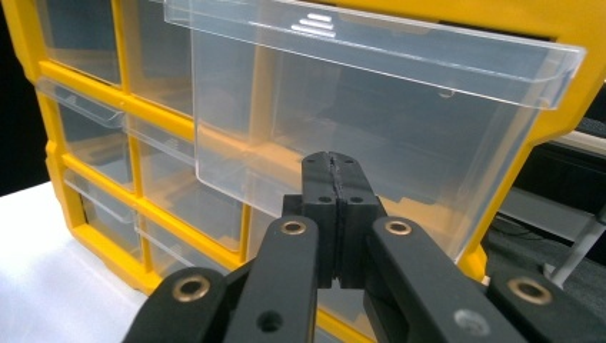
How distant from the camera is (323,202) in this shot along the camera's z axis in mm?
86

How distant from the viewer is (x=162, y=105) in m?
0.224

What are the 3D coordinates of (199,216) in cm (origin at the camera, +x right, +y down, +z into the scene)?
(-7.9, 3.4, 23.9)

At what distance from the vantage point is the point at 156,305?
2.14 inches

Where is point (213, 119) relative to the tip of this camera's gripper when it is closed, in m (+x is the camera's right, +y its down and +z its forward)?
(-0.061, -0.039, 0.070)

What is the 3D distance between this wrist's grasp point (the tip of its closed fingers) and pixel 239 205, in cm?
11.5

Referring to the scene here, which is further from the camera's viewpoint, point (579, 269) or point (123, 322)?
point (579, 269)

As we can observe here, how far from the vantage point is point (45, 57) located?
0.282m

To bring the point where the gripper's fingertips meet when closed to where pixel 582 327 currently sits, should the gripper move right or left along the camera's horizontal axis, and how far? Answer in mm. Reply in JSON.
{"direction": "right", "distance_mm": 37}

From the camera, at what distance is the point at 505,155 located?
0.095 metres

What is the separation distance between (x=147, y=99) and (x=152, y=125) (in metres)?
0.020

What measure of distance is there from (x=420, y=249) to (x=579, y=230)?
5.944 ft

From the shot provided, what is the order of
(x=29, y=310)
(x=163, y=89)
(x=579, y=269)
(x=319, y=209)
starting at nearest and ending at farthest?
1. (x=319, y=209)
2. (x=163, y=89)
3. (x=29, y=310)
4. (x=579, y=269)

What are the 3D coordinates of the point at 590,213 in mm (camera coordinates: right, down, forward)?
(1286, 183, 1369)

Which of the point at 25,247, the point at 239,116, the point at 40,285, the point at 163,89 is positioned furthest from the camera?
the point at 25,247

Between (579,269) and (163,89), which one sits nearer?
(163,89)

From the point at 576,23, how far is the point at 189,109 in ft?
0.661

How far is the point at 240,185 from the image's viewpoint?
0.619 ft

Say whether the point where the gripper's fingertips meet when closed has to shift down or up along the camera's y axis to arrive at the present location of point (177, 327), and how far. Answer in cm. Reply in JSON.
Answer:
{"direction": "down", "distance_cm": 1.7}

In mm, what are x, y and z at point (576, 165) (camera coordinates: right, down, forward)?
(1229, -33, 1375)

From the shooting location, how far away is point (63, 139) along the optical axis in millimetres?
313

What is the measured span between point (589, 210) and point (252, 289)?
1854mm

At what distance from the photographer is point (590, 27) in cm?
9.0

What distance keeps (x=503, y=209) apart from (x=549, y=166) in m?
0.279

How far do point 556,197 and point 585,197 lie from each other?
0.320 ft

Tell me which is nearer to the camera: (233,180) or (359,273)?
(359,273)

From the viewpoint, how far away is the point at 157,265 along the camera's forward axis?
0.311 metres
